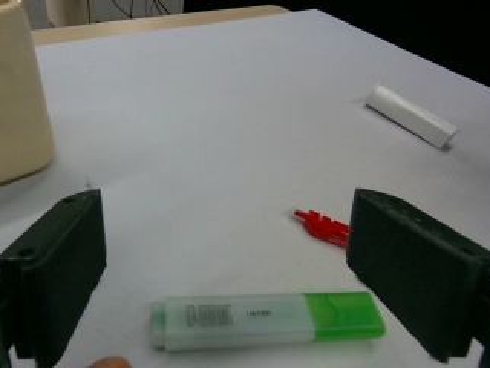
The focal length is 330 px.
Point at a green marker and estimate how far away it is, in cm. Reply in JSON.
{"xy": [196, 322], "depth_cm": 16.4}
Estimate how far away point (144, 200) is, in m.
0.23
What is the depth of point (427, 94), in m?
0.42
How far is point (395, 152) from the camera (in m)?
0.32
